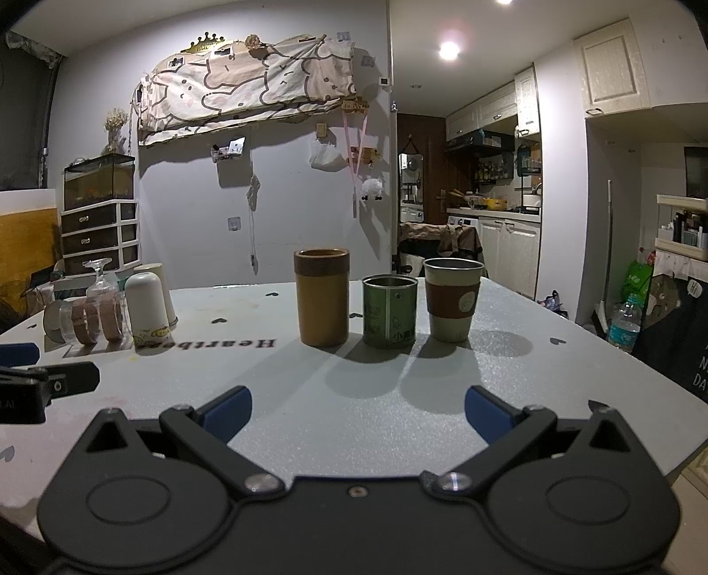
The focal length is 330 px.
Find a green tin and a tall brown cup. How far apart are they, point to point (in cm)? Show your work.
Green tin: at (390, 312), depth ≈ 40.6 cm
Tall brown cup: at (322, 303), depth ≈ 41.5 cm
Difference in the image plane ≈ 8.5 cm
Depth difference = 41.5 − 40.6 = 0.9 cm
Distance = √(difference in the image plane² + depth difference²) = √(8.5² + 0.9²) = 8.5 cm
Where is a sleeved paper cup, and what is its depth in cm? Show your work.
Position in the image: (452, 299)
Edge pixels: (426, 298), (476, 303)
Size in the image = √((476 − 426)² + (303 − 298)²) = 50 px
Physical size ≈ 6.8 cm
Depth = focal length × physical size ÷ size in the image = 330 × 6.8 ÷ 50 = 44.9 cm
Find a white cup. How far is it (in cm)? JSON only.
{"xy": [144, 310], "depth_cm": 40.8}
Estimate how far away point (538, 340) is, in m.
0.43
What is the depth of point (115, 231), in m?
1.00
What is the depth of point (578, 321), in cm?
156.4
